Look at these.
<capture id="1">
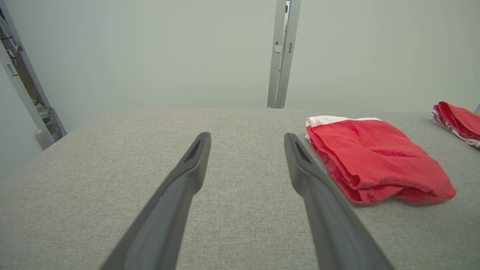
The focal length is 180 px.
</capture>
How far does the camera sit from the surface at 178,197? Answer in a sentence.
The camera sees the surface at 178,197 at a depth of 67mm.
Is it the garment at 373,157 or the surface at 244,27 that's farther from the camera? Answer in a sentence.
As for the garment at 373,157 and the surface at 244,27, the farther away is the surface at 244,27.
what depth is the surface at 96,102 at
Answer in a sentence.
As far as I can tell, the surface at 96,102 is 799mm from the camera.
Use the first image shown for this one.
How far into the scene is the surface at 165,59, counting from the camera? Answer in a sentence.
The surface at 165,59 lies at roughly 705mm from the camera.
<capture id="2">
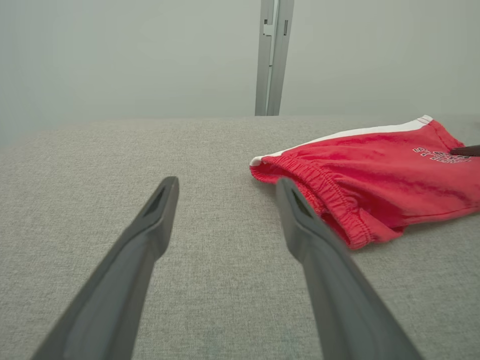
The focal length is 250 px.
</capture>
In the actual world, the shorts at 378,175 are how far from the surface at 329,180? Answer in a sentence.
Between the shorts at 378,175 and the surface at 329,180, the distance is 46mm.
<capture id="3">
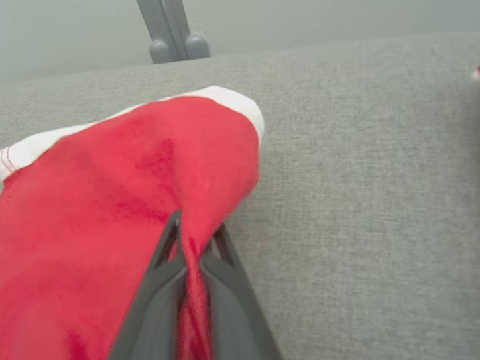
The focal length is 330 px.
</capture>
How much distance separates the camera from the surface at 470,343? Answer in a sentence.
The photo places the surface at 470,343 at a depth of 134mm.
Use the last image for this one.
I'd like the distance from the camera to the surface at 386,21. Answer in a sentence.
The distance from the camera to the surface at 386,21 comes out to 525mm.
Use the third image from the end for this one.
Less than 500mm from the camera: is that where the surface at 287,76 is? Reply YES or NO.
NO
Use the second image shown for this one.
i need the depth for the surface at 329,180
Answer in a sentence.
The distance from the camera to the surface at 329,180 comes out to 208mm.
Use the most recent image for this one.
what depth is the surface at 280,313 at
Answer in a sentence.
As far as I can tell, the surface at 280,313 is 145mm from the camera.
